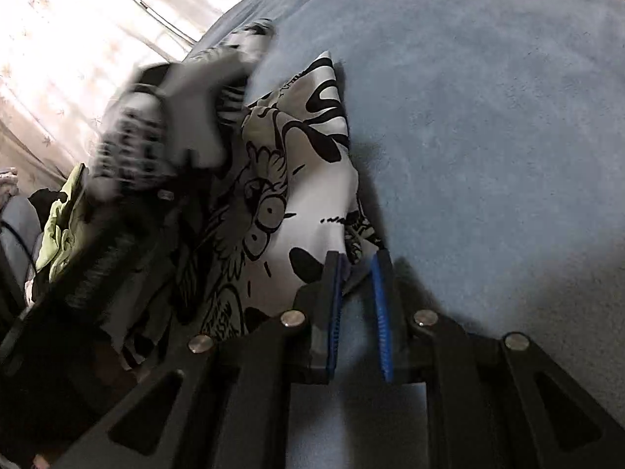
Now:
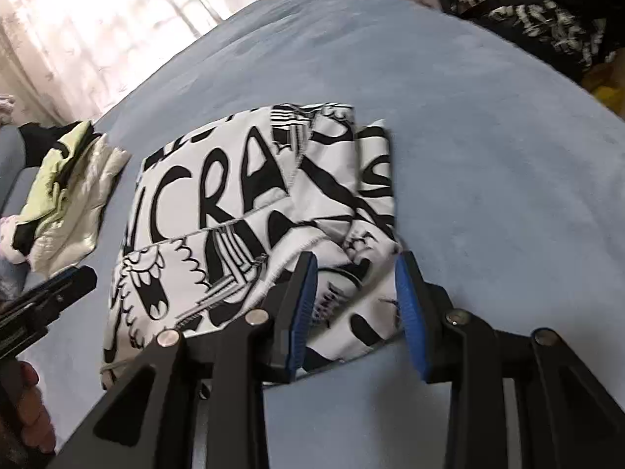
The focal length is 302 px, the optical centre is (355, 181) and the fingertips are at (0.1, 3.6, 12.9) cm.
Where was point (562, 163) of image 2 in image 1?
[537, 26]
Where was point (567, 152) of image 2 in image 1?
[540, 15]
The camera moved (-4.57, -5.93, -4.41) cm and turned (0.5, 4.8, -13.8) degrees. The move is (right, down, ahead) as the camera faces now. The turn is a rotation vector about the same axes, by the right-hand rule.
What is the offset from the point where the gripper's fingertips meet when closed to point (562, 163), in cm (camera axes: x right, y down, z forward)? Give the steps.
Match in image 1: (537, 26)
Lens distortion: too large to triangulate
Depth by eye ≈ 21.4 cm
Right of the camera ≈ 17.7 cm
Down from the camera ≈ -1.5 cm
From the fingertips = (right, down, depth) - fingertips = (17.7, -1.5, 21.4) - (0.1, 3.6, 12.9) = (17.6, -5.1, 8.5) cm
If I closed now, would that point be between the fingertips? no
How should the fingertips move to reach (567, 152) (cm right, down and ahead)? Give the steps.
Match in image 1: (540, 15)
Lens distortion: too large to triangulate
Depth by eye ≈ 21.7 cm
Right of the camera ≈ 18.7 cm
Down from the camera ≈ -2.5 cm
From the fingertips = (right, down, depth) - fingertips = (18.7, -2.5, 21.7) - (0.1, 3.6, 12.9) = (18.6, -6.1, 8.8) cm
If I closed now, would that point be between the fingertips? no
